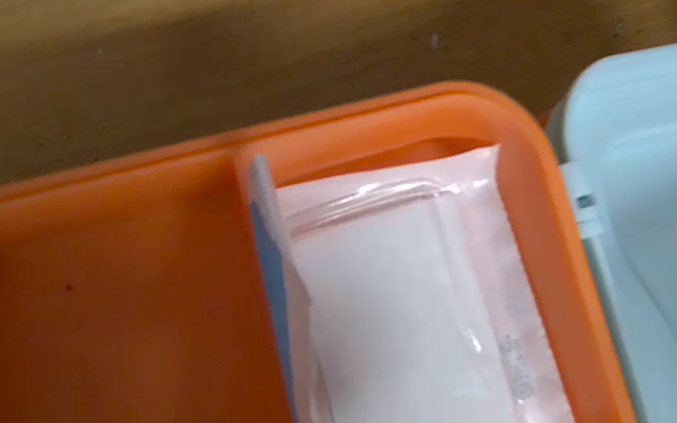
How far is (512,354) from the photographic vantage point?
0.474 feet

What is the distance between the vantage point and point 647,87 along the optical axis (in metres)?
0.17

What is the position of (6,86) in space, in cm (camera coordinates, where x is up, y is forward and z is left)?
(4.9, 24.4, 14.1)

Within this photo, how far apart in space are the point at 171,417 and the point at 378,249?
0.07 metres

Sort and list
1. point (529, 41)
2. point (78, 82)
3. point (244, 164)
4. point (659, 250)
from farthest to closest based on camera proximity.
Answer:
point (529, 41)
point (78, 82)
point (659, 250)
point (244, 164)

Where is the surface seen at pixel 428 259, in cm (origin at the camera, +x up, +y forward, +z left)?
(-1.3, 14.6, -2.5)

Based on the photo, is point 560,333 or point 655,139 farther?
point 655,139

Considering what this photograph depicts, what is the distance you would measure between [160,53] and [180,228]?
0.463ft

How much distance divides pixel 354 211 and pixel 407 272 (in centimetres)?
2.1

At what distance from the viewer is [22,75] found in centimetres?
24.6

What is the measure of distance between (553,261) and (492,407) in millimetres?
41

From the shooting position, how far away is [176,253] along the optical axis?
0.14m

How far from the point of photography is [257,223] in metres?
0.12

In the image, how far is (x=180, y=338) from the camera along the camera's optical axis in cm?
13.8

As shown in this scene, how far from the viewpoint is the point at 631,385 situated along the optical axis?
0.447 ft

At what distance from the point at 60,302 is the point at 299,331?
6.6cm

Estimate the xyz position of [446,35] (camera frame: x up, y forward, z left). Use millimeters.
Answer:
(84, 281, -57)

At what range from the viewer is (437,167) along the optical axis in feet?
0.49

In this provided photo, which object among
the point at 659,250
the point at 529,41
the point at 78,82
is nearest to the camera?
the point at 659,250

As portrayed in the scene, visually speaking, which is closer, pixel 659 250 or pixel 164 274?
pixel 164 274

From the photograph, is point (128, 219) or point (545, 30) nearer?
point (128, 219)

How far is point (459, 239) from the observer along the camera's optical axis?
0.15 metres
